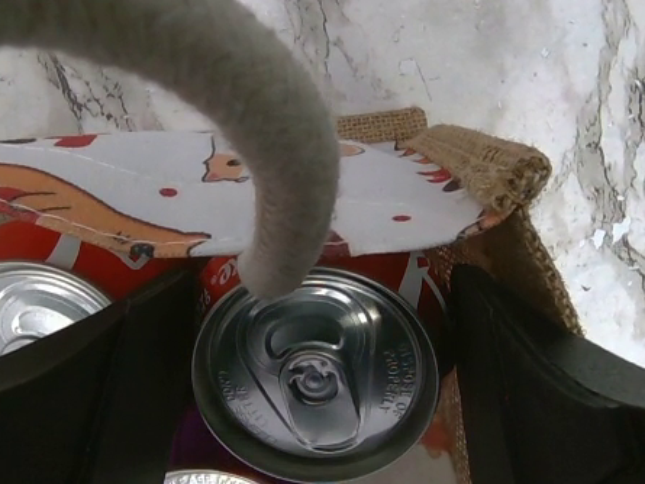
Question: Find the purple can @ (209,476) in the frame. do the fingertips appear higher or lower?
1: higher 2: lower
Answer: 1

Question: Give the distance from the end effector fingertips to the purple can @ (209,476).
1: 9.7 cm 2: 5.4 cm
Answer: 2

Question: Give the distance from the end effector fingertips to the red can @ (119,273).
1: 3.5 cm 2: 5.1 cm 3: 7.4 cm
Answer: 2

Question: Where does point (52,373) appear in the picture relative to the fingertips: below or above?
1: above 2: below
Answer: 2

